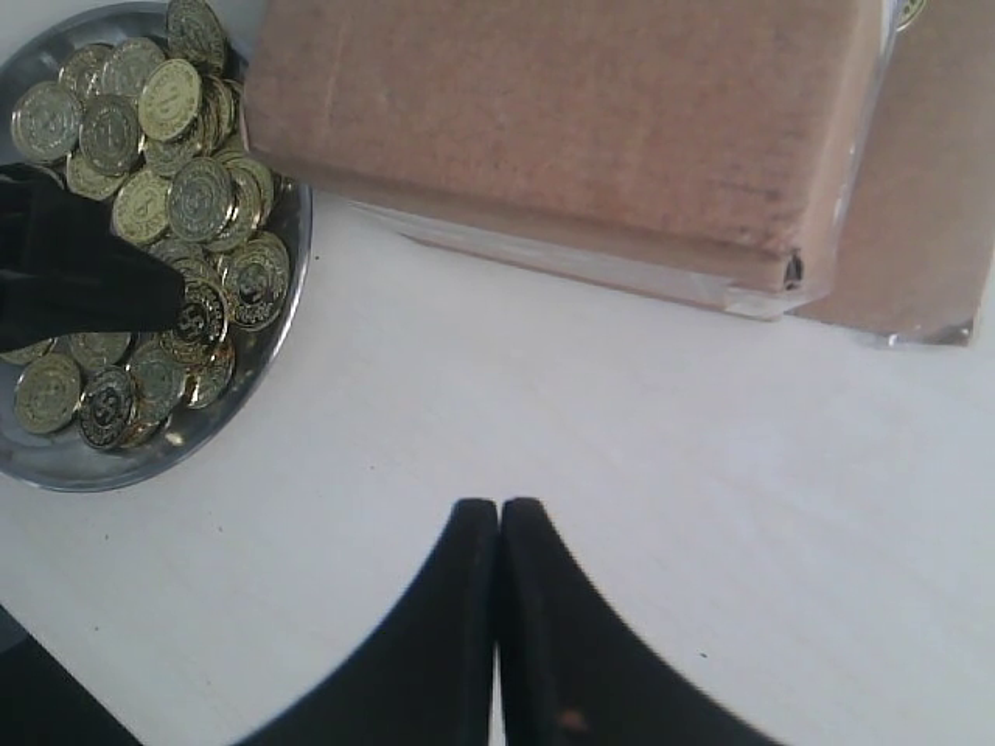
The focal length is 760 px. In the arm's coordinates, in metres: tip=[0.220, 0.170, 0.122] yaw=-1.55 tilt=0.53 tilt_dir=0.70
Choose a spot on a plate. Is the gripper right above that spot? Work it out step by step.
Plate: at (56, 462)
Spot straight below the gripper: (631, 462)
Offset right in the image ≈ -0.230 m
Offset up in the image ≈ -0.009 m
Image right, in the arm's axes = (cos(yaw), sin(yaw)) = (cos(-1.55), sin(-1.55)) = (0.021, -1.000)
Image up, in the arm's axes = (-sin(yaw), cos(yaw)) = (1.000, 0.021)
Move = offset right * image right + offset up * image up = -0.230 * (0.021, -1.000) + (-0.009) * (1.000, 0.021) = (-0.014, 0.230) m
Target = tip + move = (0.220, 0.170) + (-0.014, 0.230) = (0.206, 0.400) m
Distance to move = sqrt((-0.014)^2 + 0.230^2) = 0.230 m
Lined up (within 0.02 m)? 0.230 >= 0.02, so no
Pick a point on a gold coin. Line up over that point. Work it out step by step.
Gold coin: at (140, 218)
Spot straight below the gripper: (631, 462)
Offset right in the image ≈ -0.203 m
Offset up in the image ≈ 0.091 m
Image right, in the arm's axes = (cos(yaw), sin(yaw)) = (cos(-1.55), sin(-1.55)) = (0.021, -1.000)
Image up, in the arm's axes = (-sin(yaw), cos(yaw)) = (1.000, 0.021)
Move = offset right * image right + offset up * image up = -0.203 * (0.021, -1.000) + 0.091 * (1.000, 0.021) = (0.087, 0.205) m
Target = tip + move = (0.220, 0.170) + (0.087, 0.205) = (0.307, 0.375) m
Distance to move = sqrt(0.087^2 + 0.205^2) = 0.223 m
Lined up already (within 0.02 m)? 0.223 >= 0.02, so no
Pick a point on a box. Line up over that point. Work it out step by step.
Box: at (661, 148)
Spot straight below the gripper: (631, 462)
Offset right in the image ≈ 0.022 m
Offset up in the image ≈ 0.073 m
Image right, in the arm's axes = (cos(yaw), sin(yaw)) = (cos(-1.55), sin(-1.55)) = (0.021, -1.000)
Image up, in the arm's axes = (-sin(yaw), cos(yaw)) = (1.000, 0.021)
Move = offset right * image right + offset up * image up = 0.022 * (0.021, -1.000) + 0.073 * (1.000, 0.021) = (0.073, -0.020) m
Target = tip + move = (0.220, 0.170) + (0.073, -0.020) = (0.293, 0.150) m
Distance to move = sqrt(0.073^2 + (-0.020)^2) = 0.076 m
Lined up already (within 0.02 m)? 0.076 >= 0.02, so no
